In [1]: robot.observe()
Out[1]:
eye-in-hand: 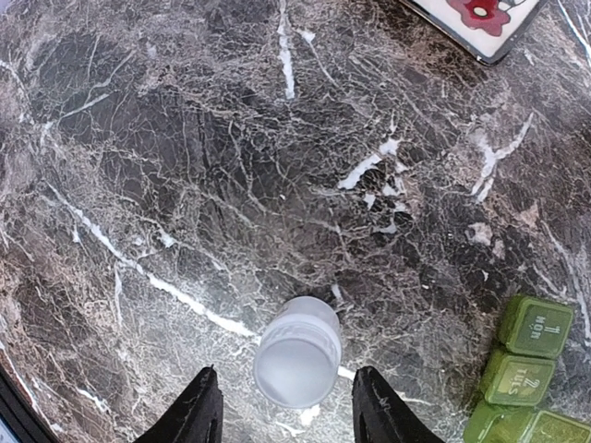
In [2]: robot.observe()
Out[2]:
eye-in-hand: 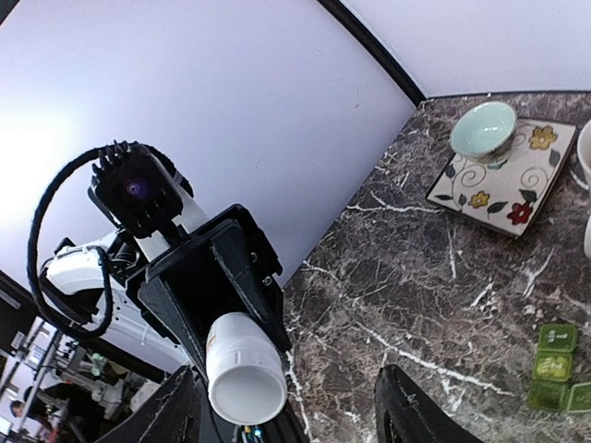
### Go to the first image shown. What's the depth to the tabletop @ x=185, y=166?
0.165 metres

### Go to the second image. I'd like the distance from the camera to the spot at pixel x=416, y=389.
0.074 metres

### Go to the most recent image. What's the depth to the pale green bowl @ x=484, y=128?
0.429 metres

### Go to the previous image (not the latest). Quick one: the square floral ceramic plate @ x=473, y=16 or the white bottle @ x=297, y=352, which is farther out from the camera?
The square floral ceramic plate

